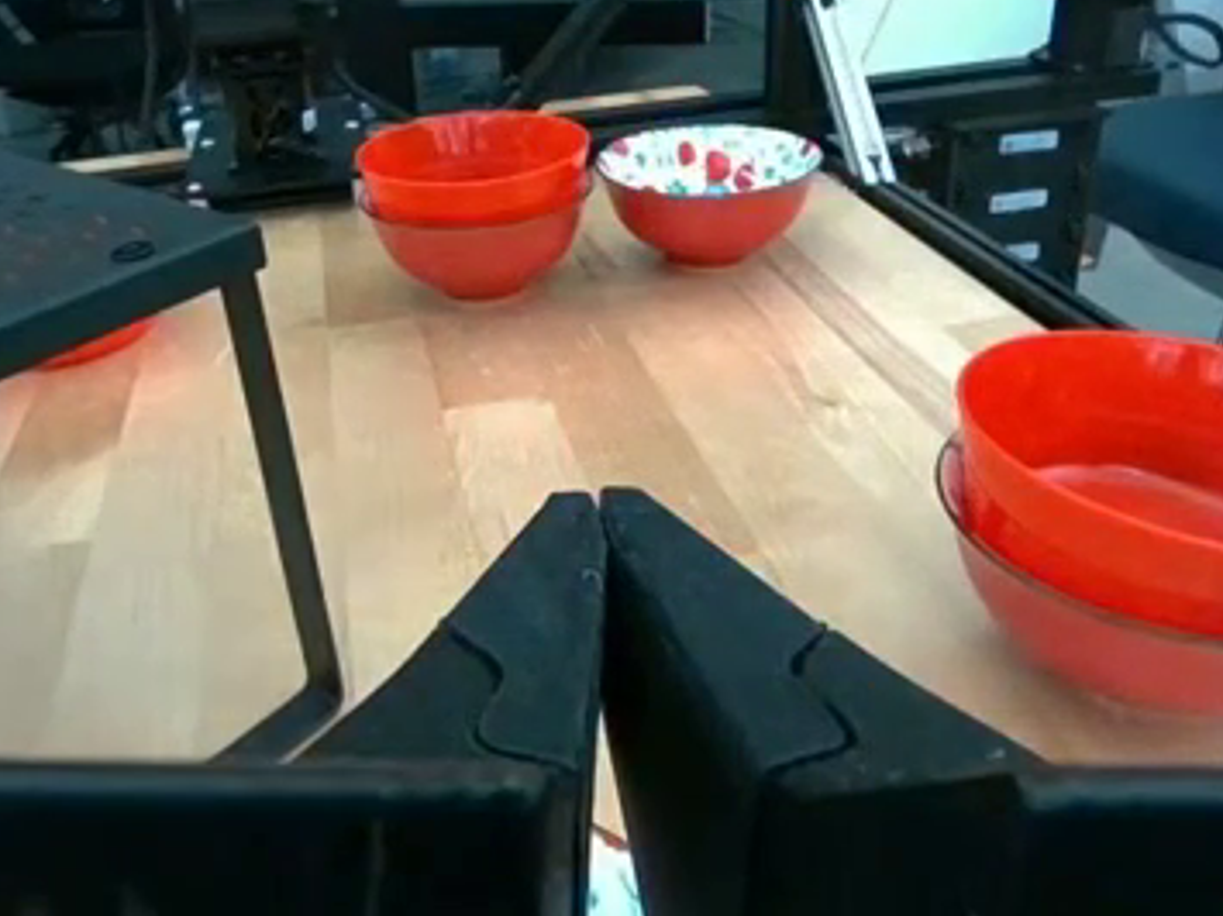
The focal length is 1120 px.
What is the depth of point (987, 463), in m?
0.287
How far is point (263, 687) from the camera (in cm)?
33.7
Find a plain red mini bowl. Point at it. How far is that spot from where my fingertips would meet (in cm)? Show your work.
Where the fingertips would meet: at (602, 545), depth ~ 11.0 cm
Plain red mini bowl: at (477, 263), depth ~ 54.7 cm
Forward = object depth - fingertip depth = 54.7 - 11.0 = 43.7 cm
Right of the fingertips ~ -2.1 cm
Down from the fingertips ~ -6.2 cm
Total distance = sqrt(forward**2 + right**2 + down**2) = sqrt(43.7**2 + (-2.1)**2 + (-6.2)**2) = 44.2 cm
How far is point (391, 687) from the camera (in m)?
0.066
